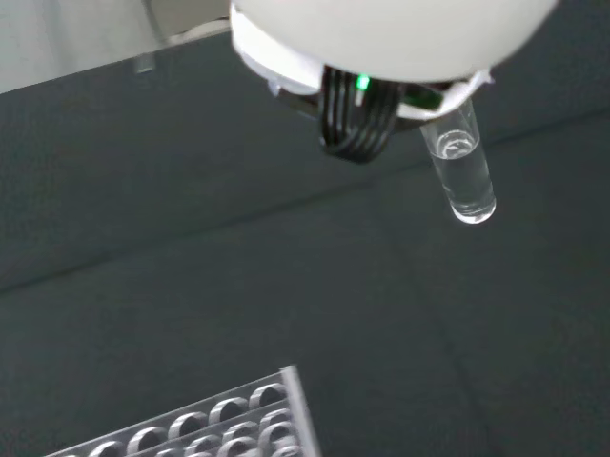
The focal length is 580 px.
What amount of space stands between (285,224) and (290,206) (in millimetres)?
23

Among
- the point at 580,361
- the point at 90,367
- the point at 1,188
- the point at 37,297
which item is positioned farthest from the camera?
the point at 1,188

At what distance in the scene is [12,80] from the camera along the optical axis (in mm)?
828

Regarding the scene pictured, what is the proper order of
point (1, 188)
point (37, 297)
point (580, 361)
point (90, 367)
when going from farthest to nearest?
point (1, 188) > point (37, 297) > point (90, 367) > point (580, 361)

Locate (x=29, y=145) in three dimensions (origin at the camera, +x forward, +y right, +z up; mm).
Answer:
(652, -309, 94)

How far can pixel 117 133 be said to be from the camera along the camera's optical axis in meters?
0.65

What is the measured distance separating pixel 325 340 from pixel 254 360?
0.06 metres

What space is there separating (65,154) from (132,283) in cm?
21.1

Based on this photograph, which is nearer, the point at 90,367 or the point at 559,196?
the point at 90,367

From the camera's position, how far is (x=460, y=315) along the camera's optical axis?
445 millimetres

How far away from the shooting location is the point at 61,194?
59.1 cm

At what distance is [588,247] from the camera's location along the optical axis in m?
0.47

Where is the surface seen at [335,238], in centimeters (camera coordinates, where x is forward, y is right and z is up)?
(51.0, 2.5, -0.8)

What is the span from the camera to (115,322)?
0.48 meters

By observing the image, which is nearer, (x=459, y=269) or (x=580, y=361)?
(x=580, y=361)

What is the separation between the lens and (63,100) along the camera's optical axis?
702 mm

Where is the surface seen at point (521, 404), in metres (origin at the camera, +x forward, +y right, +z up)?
(0.396, 0.144, -0.118)

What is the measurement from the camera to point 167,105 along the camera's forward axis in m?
0.67

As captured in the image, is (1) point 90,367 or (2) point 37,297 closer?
(1) point 90,367

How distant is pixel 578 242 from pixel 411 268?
136 millimetres

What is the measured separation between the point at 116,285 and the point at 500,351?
31.8 centimetres

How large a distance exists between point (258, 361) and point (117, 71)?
45.8cm

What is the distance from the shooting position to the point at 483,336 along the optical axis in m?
0.43
